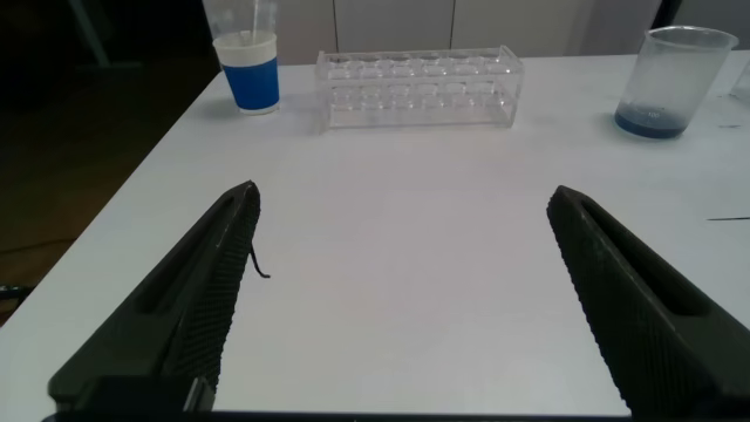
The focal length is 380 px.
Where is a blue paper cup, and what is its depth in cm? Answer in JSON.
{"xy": [246, 53], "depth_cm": 45.1}
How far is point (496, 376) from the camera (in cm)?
22.8
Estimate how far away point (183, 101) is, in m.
2.38
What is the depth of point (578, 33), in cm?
103.0
